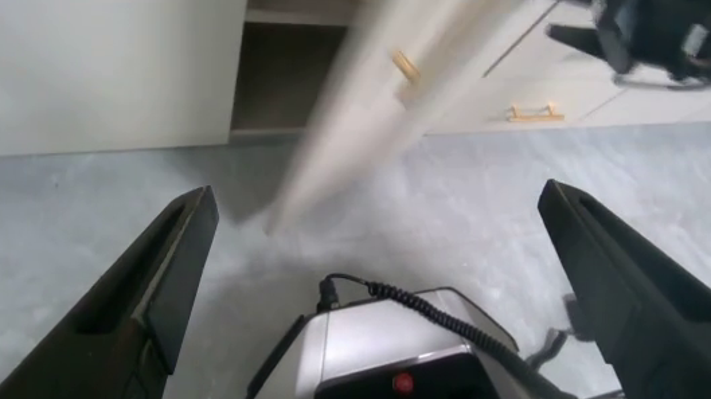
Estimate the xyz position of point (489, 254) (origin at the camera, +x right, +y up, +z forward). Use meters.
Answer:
(0.315, -0.131, 1.030)

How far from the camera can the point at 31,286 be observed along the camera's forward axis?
0.70 meters

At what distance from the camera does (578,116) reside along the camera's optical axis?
3.368 feet

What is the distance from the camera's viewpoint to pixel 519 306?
1014 mm

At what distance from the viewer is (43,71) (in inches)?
19.90

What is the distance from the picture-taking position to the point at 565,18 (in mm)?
636

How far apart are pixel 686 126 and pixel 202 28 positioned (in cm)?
155.3

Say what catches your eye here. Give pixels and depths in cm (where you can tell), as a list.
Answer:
- cabinet door [363, 92]
- cabinet shelf [296, 19]: 52.3 cm
- floor [484, 239]: 103.8 cm

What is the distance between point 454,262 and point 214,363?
550 millimetres

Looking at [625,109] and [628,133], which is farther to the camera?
[628,133]

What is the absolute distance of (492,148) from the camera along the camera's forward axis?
3.675ft

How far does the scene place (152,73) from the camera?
554mm

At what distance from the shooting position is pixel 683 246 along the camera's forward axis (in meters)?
1.27

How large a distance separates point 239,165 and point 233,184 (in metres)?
0.04

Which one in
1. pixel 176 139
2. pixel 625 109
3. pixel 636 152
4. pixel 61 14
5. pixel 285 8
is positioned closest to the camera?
pixel 61 14

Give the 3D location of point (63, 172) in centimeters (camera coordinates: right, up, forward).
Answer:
(-52.2, 4.8, 77.0)

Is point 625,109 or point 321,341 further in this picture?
point 625,109

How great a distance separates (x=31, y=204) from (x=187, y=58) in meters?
0.44
